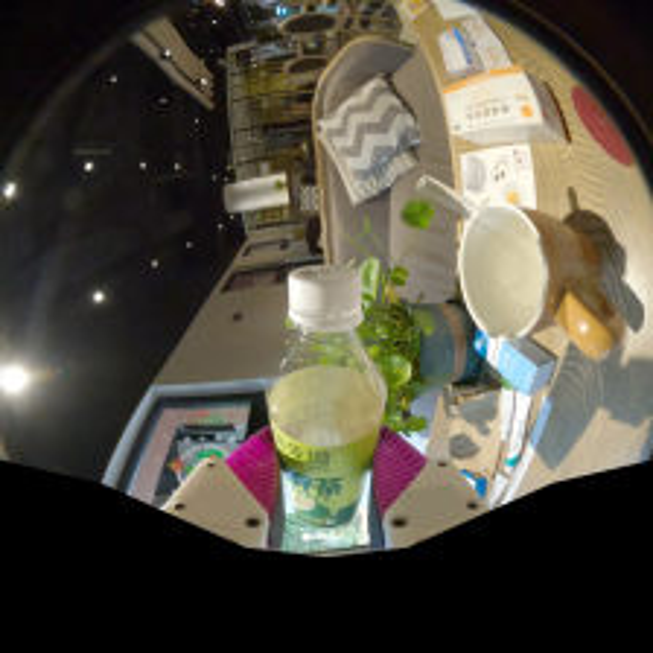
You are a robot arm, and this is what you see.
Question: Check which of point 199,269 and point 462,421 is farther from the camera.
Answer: point 199,269

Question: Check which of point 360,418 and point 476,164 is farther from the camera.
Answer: point 476,164

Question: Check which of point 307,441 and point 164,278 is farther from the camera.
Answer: point 164,278

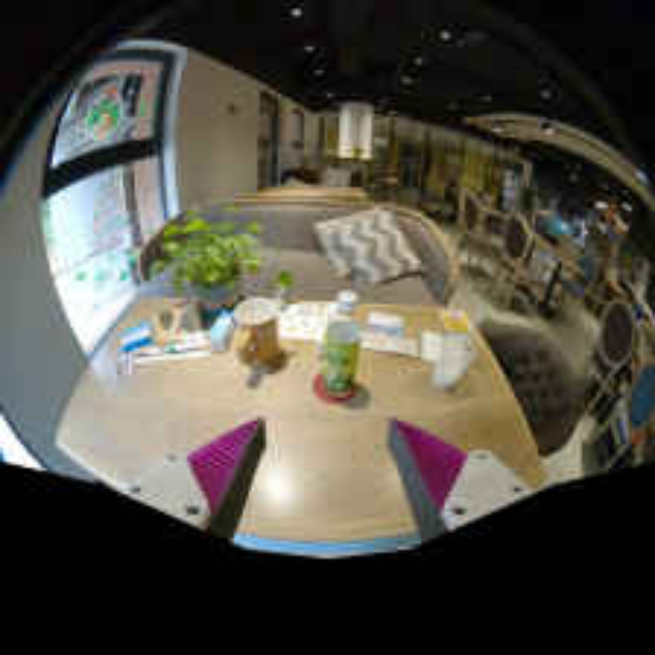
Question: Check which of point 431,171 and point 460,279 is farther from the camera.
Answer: point 431,171

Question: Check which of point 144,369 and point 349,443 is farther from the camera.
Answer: point 144,369

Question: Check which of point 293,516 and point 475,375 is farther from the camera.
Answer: point 475,375

